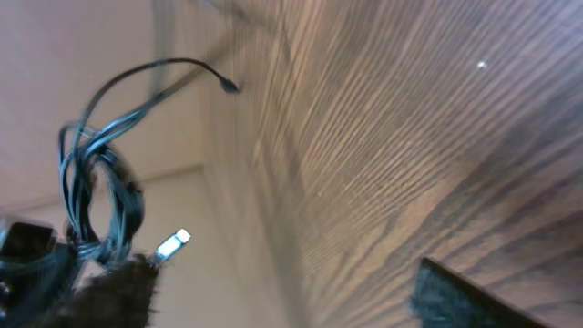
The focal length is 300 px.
Looking through the camera, the surface at (373, 231) is about 181 millimeters away.
The range from the camera to the surface at (486, 304) is 63 millimeters.
The range from the camera to the surface at (188, 212) is 1039 millimeters.
Judging by eye, the surface at (413, 60) is 120 millimeters from the camera.
A straight line from the surface at (413, 60) to the surface at (432, 292) would be 88 millimeters long.
Judging by eye, the surface at (161, 14) is 564 millimeters from the camera.
The depth of the surface at (527, 25) is 82 millimeters.
